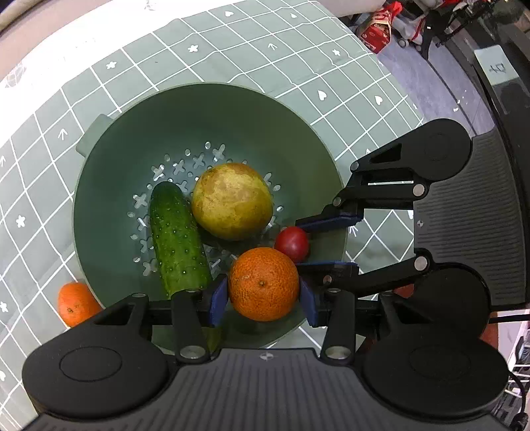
Question: Estimate the yellow-green pear's real width, not how big it looks in the image. Measure in mm. A rough figure will do. Leave out the unit.
Answer: 63

Question: Depth reading at the cucumber, in mm? A rough figure will do. Leave out the unit.
Answer: 163

Question: Tell me the distance from the viewpoint to the green colander bowl. Measure in mm. A rough figure will do. Leave out the unit.
Answer: 170

